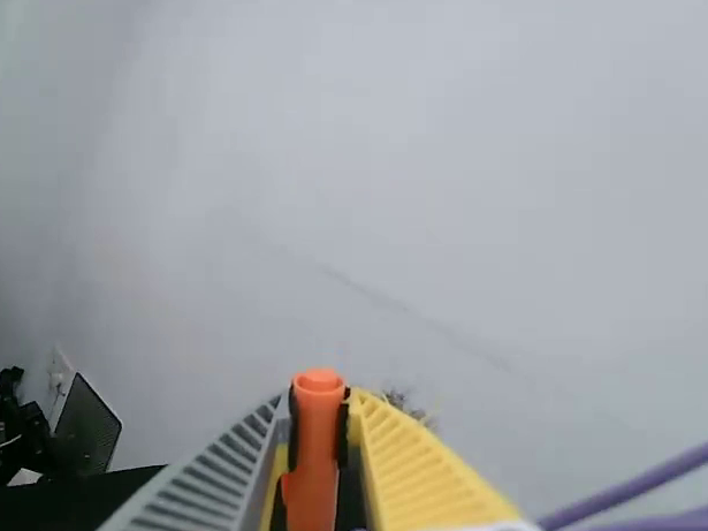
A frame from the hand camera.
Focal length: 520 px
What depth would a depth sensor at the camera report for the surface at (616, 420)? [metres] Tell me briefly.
I'd estimate 0.64 m.

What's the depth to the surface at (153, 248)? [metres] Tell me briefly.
1.33 m.

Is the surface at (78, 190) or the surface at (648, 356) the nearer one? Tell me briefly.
The surface at (648, 356) is the nearer one.

